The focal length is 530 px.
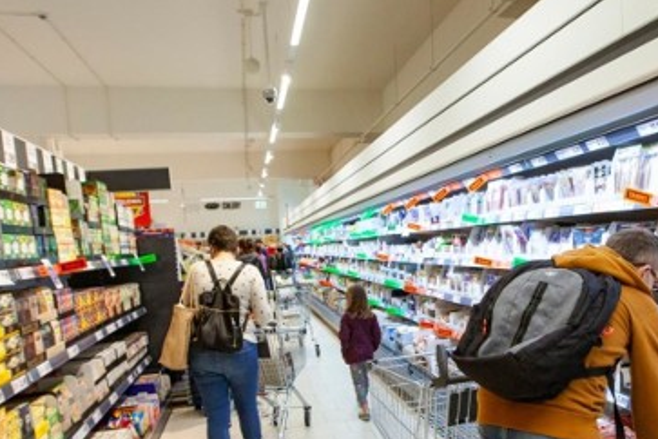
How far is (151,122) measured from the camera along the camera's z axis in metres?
10.4

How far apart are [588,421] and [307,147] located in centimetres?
1648

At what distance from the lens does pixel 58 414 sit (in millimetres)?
2952

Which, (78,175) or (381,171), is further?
(381,171)

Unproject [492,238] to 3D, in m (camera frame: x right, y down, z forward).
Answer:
(1.26, 0.15, 3.94)

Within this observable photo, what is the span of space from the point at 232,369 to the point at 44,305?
1187 millimetres

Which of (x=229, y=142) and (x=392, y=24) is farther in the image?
(x=229, y=142)

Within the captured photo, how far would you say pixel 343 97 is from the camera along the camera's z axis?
35.4 ft

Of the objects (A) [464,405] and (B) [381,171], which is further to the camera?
(B) [381,171]

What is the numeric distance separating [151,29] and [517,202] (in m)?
6.11

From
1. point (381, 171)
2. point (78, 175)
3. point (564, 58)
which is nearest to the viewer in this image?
point (564, 58)

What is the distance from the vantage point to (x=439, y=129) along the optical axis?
4476 millimetres

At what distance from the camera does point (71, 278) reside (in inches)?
196

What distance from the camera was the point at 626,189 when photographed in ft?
7.14

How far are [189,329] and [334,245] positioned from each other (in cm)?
970

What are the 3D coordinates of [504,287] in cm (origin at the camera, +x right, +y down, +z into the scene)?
(55, 21, 157)

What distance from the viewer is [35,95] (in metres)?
10.3

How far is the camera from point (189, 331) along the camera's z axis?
351cm

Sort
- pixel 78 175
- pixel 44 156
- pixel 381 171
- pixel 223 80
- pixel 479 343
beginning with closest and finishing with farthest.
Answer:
pixel 479 343
pixel 44 156
pixel 78 175
pixel 381 171
pixel 223 80

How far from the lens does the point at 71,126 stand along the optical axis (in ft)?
33.6

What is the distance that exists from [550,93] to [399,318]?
4.99 meters

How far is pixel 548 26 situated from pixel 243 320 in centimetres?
253

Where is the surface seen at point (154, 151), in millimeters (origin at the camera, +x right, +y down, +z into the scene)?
(-5146, -1946, 17327)
